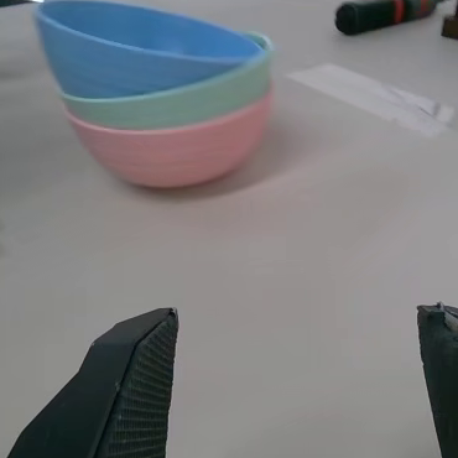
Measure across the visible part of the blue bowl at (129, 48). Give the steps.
Actual span ≈ 12.9 cm
Edges: (43, 48), (260, 48)
Apparent span = 260 - 43 = 217 px
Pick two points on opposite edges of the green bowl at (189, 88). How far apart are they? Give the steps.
Actual span ≈ 10.8 cm
Edges: (87, 122), (269, 63)
Apparent span = √((269 - 87)² + (122 - 63)²) = 191 px
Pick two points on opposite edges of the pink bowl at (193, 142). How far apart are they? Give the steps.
Actual span ≈ 10.4 cm
Edges: (91, 153), (262, 135)
Apparent span = √((262 - 91)² + (153 - 135)²) = 172 px
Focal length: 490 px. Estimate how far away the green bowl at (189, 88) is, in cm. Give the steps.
Depth = focal length · actual span / apparent span = 490 · 10.8 / 191 = 27.7 cm
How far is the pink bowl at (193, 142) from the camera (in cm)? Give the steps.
Depth = focal length · actual span / apparent span = 490 · 10.4 / 172 = 29.6 cm
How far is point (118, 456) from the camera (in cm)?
6.3
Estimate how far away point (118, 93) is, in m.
0.261
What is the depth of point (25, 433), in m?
0.062
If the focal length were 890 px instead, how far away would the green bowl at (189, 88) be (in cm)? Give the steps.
Depth = focal length · actual span / apparent span = 890 · 10.8 / 191 = 50.3 cm
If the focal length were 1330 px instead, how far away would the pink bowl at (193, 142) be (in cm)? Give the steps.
Depth = focal length · actual span / apparent span = 1330 · 10.4 / 172 = 80.4 cm
